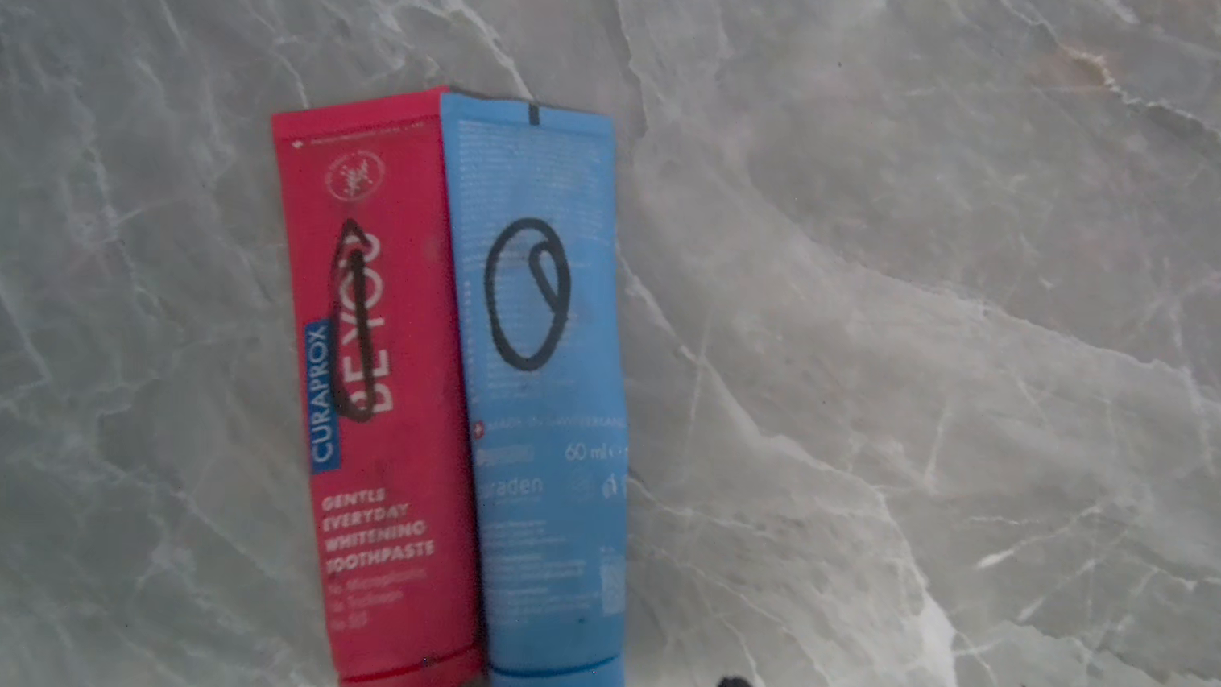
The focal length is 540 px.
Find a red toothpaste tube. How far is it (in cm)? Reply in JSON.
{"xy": [360, 158], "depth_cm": 13.6}
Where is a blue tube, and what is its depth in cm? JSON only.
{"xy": [527, 158], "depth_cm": 13.4}
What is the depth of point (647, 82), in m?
0.154
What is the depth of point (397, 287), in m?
0.124
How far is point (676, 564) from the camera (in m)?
0.137
